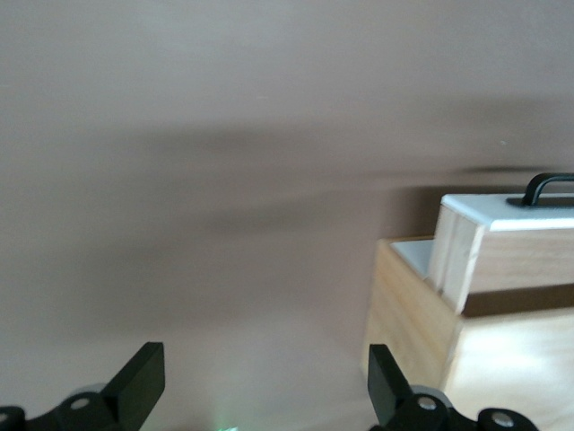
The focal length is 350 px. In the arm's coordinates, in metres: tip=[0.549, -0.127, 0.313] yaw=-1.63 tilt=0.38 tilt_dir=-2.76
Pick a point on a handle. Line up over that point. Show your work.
Handle: pixel (534, 188)
Spot straight below the gripper: (238, 166)
Error right in the image ~ 0.309 m
Error up in the image ~ -0.005 m
Image right, in the arm's axes = (cos(yaw), sin(yaw)) = (cos(-1.63), sin(-1.63)) = (-0.059, -0.998)
Image up, in the arm's axes = (-sin(yaw), cos(yaw)) = (0.998, -0.059)
Move = error right * image right + error up * image up = 0.309 * (-0.059, -0.998) + (-0.005) * (0.998, -0.059) = (-0.023, -0.308) m
New position = tip + move = (0.549, -0.127) + (-0.023, -0.308) = (0.526, -0.435) m
Length of the move = sqrt((-0.023)**2 + (-0.308)**2) = 0.309 m
Lined up to begin with (within 0.02 m)? 0.309 >= 0.02, so no
